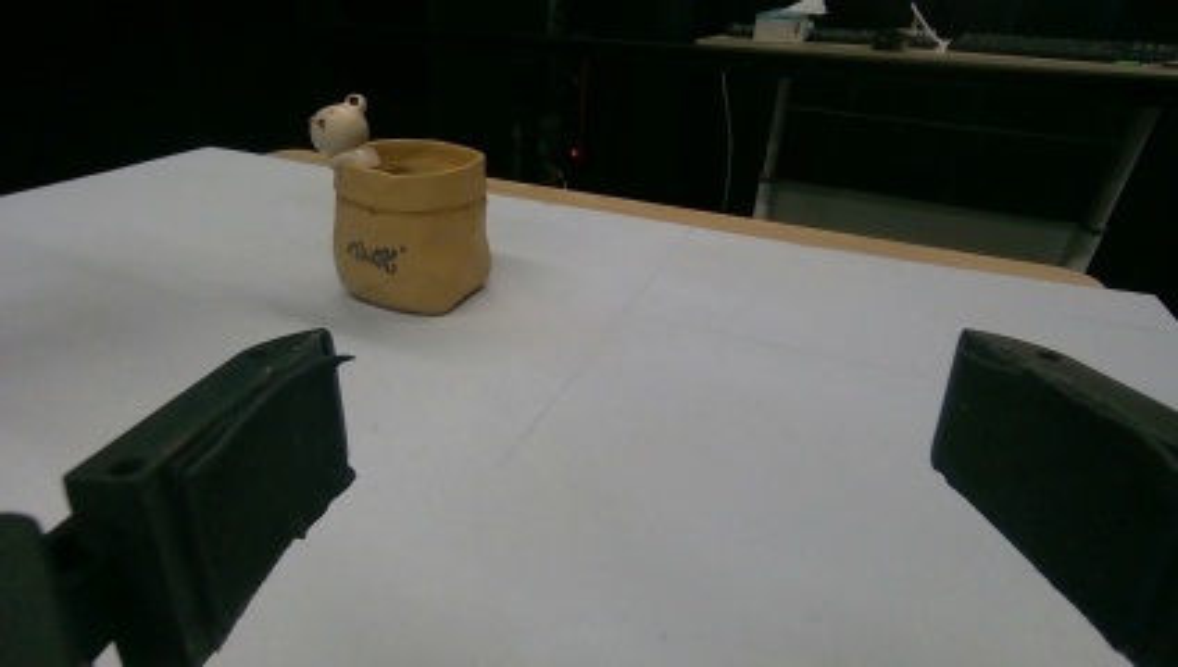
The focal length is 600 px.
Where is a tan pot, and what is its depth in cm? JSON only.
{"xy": [409, 201], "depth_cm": 29.1}
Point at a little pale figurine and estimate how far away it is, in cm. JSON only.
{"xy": [337, 123], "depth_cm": 29.1}
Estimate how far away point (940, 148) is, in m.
1.488
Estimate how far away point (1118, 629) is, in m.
0.065
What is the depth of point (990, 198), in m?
1.478
